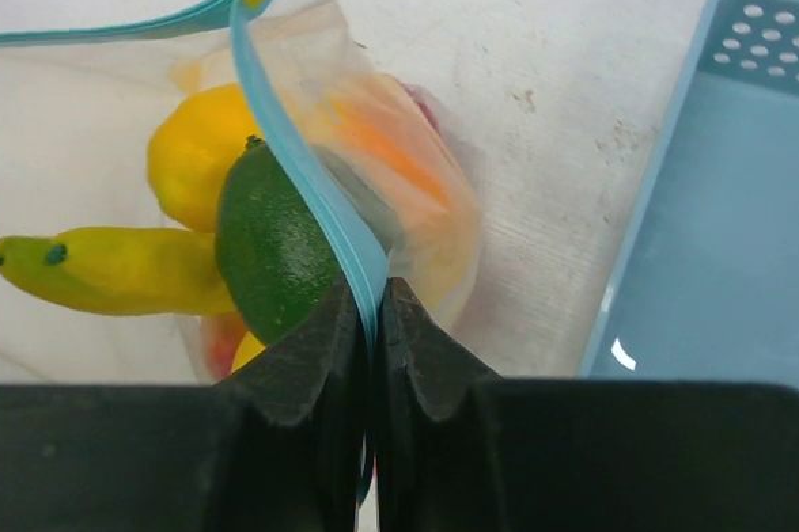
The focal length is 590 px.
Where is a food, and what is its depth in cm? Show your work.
Pixel: (114, 272)
Endpoints: (110, 227), (110, 314)
Apparent span = 314 − 227 = 87 px
Physical span ≈ 2.9 cm
Distance = focal length × physical span / apparent span = 590 × 2.9 / 87 = 19.7 cm
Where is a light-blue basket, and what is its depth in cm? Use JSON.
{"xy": [786, 280], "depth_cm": 32.7}
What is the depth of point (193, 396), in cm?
3.7
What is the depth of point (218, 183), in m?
0.23
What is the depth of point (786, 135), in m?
0.34
